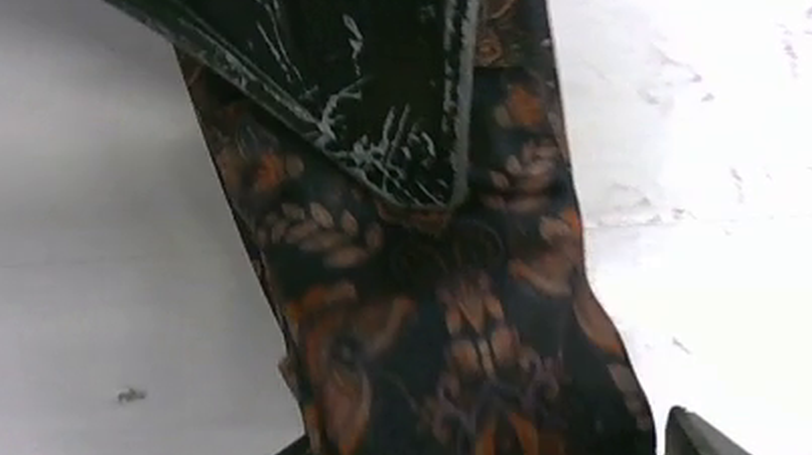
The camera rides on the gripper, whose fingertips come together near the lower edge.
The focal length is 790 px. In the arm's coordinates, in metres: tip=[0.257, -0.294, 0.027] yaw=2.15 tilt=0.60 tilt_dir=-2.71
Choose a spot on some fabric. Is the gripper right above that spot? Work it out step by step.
Fabric: pixel (456, 367)
Spot straight below the gripper: (510, 434)
Error right in the image ≈ -0.011 m
Error up in the image ≈ 0.022 m
Image right, in the arm's axes = (cos(yaw), sin(yaw)) = (cos(2.15), sin(2.15)) = (-0.547, 0.837)
Image up, in the arm's axes = (-sin(yaw), cos(yaw)) = (-0.837, -0.547)
Move = error right · image right + error up · image up = -0.011 · (-0.547, 0.837) + 0.022 · (-0.837, -0.547) = (-0.012, -0.021) m
New position = tip + move = (0.257, -0.294) + (-0.012, -0.021) = (0.245, -0.315) m
Distance to move = √((-0.012)² + (-0.021)²) = 0.024 m
Lined up (within 0.02 m)? 0.024 ≥ 0.02, so no
